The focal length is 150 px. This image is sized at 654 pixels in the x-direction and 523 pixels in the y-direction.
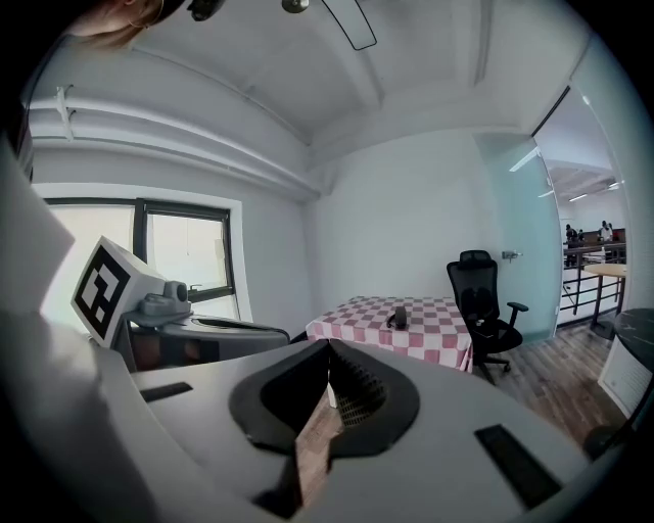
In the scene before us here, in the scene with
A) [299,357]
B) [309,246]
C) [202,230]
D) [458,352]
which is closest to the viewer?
[299,357]

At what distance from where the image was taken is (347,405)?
7.4 centimetres

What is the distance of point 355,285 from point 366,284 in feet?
0.49

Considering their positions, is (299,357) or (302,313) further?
(302,313)

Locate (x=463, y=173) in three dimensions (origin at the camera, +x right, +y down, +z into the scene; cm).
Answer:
(143.2, -95.4, 120.1)

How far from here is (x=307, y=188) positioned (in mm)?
1901

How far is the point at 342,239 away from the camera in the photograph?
1.98 m

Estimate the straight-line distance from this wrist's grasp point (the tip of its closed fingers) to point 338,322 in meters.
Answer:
0.79

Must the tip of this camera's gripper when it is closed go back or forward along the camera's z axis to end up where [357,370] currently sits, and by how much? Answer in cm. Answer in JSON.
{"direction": "back", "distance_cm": 3.7}

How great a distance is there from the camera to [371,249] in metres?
1.80

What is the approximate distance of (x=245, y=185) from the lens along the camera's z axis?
1423 millimetres

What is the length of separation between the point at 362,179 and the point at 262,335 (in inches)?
80.71

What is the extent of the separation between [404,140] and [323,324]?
7.051 feet

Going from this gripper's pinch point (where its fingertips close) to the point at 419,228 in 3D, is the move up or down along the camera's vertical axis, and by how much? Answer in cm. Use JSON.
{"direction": "up", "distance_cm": 42.0}

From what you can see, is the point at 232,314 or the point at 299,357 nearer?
the point at 299,357

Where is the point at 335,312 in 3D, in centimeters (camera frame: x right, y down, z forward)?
(4.3, 33.9, 101.7)

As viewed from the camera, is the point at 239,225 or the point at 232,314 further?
the point at 232,314

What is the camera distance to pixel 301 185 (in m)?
1.81

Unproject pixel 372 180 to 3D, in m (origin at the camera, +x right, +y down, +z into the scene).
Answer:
(0.525, -1.000, 1.717)

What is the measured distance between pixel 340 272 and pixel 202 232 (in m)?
1.67

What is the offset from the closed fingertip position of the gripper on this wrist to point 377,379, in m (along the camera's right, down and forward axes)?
(0.028, -0.003, -0.051)

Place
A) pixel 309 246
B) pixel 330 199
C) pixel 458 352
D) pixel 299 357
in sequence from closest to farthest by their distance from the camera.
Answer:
pixel 299 357
pixel 458 352
pixel 330 199
pixel 309 246

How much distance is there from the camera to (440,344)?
1.696 feet

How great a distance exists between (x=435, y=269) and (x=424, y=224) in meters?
0.50

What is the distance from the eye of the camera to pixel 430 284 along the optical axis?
58.40 inches

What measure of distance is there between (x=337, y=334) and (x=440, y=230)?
4.832 feet

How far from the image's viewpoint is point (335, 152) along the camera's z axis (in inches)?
77.53
